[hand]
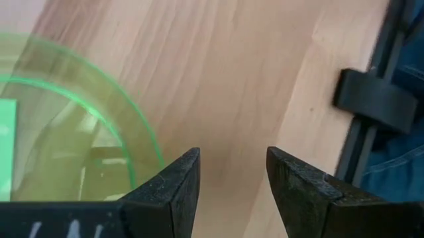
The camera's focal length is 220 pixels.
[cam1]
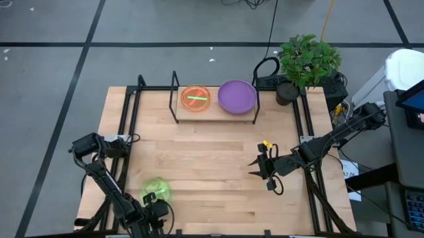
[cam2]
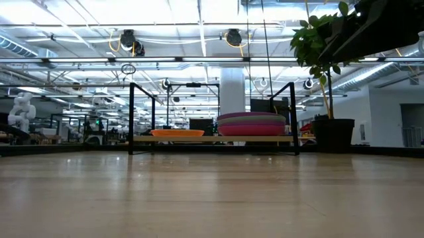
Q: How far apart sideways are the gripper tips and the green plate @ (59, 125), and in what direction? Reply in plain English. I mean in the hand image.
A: Seen from the wrist camera, the green plate @ (59, 125) is offset from the fingertips by 8.7 cm to the left.
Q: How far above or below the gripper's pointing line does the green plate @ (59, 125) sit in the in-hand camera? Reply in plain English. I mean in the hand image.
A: On the wrist cam picture, the green plate @ (59, 125) is away from where the fingers aim, vertically, by 1.7 cm up.
